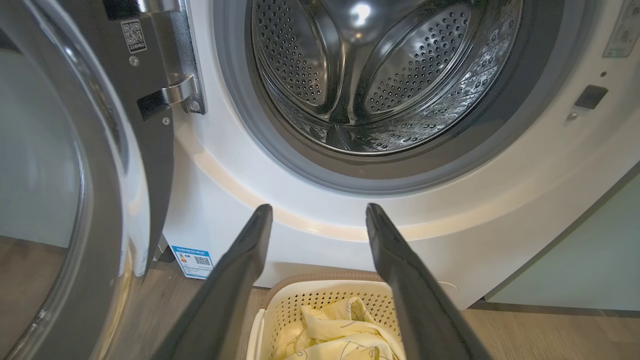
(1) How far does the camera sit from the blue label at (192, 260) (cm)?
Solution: Somewhere near 46.7 cm.
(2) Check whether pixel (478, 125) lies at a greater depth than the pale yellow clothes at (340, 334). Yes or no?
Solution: no
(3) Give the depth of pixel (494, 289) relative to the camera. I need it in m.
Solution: Depth: 0.445 m.
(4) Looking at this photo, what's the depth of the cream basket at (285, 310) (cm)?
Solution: It's about 41.4 cm away.
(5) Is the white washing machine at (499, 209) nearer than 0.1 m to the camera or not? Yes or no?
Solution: no
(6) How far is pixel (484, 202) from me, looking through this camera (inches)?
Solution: 12.6 in, roughly.
